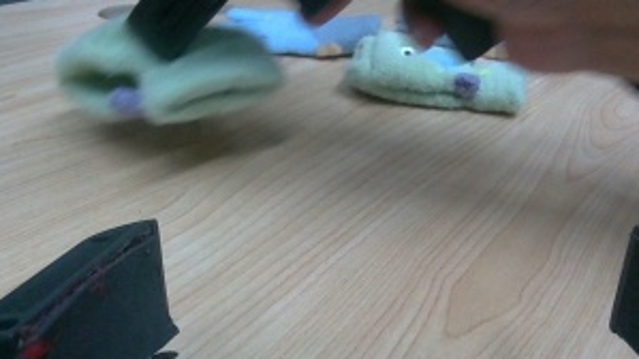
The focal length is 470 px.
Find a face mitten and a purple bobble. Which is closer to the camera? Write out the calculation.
Face mitten: pixel (120, 82), depth ≈ 21.2 cm
Purple bobble: pixel (466, 82), depth ≈ 28.5 cm
Compare the depths: 21.2 < 28.5
Answer: face mitten
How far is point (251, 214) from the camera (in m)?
0.201
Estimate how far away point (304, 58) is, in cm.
34.5
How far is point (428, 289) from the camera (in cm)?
17.3
